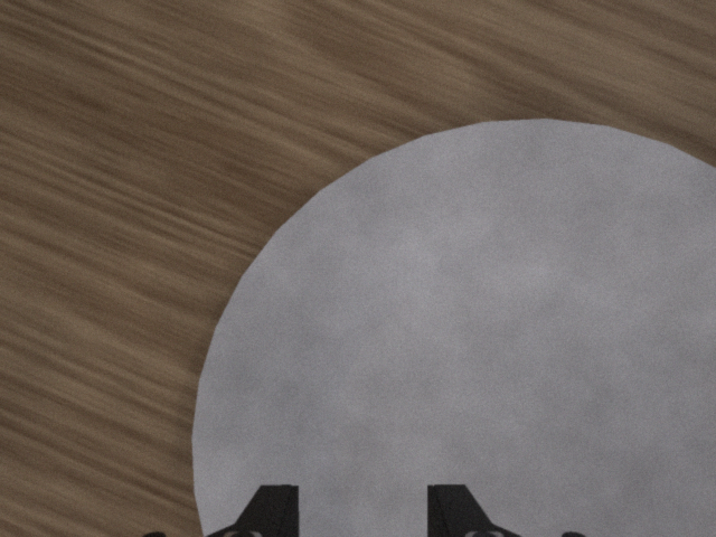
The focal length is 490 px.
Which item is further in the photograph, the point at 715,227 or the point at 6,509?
the point at 6,509

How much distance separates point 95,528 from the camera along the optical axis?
8.27 inches

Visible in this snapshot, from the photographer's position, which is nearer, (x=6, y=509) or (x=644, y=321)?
(x=644, y=321)

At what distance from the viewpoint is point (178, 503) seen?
0.21 m

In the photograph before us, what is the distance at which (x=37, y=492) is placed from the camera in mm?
211

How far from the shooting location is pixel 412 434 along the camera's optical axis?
0.643 feet

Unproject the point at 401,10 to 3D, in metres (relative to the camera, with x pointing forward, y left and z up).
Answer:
(0.196, -0.017, 0.103)

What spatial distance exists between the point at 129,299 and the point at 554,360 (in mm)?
175

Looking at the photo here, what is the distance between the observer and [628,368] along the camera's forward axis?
190 mm

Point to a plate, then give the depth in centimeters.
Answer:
(478,341), 19.3 centimeters

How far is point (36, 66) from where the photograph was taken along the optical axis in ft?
0.68

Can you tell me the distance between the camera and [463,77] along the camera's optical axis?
0.20 meters

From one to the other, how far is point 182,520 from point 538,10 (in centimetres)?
25.4

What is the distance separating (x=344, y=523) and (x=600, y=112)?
0.631 ft

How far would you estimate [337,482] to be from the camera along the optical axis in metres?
0.20

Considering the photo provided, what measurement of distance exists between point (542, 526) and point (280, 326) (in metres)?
0.13

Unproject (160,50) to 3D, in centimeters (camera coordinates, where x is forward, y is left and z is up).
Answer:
(20.3, 8.2, 9.0)

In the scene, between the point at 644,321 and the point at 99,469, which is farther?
the point at 99,469
